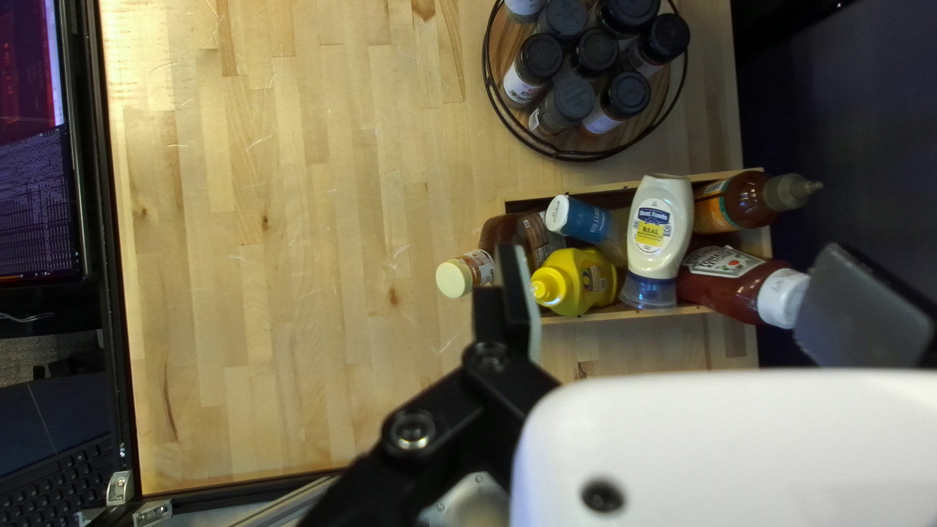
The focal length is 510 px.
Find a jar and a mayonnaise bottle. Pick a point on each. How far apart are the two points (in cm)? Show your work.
Jar: at (538, 61), depth ≈ 50.2 cm
Mayonnaise bottle: at (662, 205), depth ≈ 50.9 cm
Gap in the image plane ≈ 18.8 cm
Depth gap = 50.9 - 50.2 = 0.7 cm
Total distance = sqrt(gap in the image plane^2 + depth gap^2) = sqrt(18.8^2 + 0.7^2) = 18.8 cm
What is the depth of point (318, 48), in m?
0.609
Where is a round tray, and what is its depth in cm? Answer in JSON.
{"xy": [574, 147], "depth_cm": 61.7}
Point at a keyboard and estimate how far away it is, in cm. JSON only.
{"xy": [60, 487], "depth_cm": 74.6}
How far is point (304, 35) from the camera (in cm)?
60.7
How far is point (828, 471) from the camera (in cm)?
6.9
